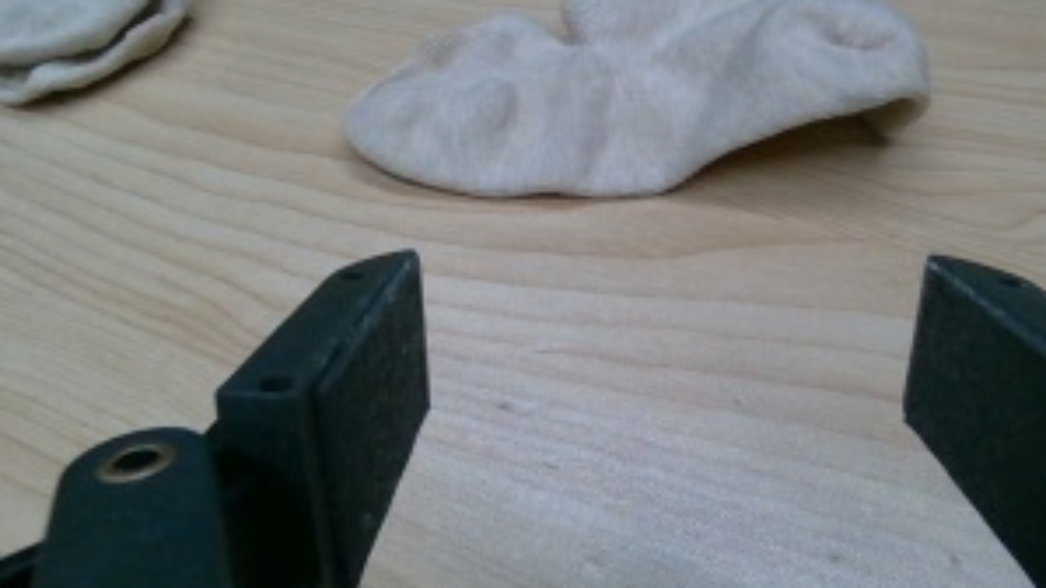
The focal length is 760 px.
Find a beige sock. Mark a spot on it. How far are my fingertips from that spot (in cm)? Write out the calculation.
Where the fingertips would meet: pixel (664, 320), depth ~ 11.2 cm
Beige sock: pixel (690, 68), depth ~ 21.3 cm
Ahead = object depth - fingertip depth = 21.3 - 11.2 = 10.1 cm
Right of the fingertips ~ 1.5 cm
Down from the fingertips ~ -6.5 cm
Straight-line distance = sqrt(ahead**2 + right**2 + down**2) = sqrt(10.1**2 + 1.5**2 + (-6.5)**2) = 12.1 cm
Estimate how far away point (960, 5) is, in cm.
25.2
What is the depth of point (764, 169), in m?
0.200
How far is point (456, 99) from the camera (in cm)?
20.6
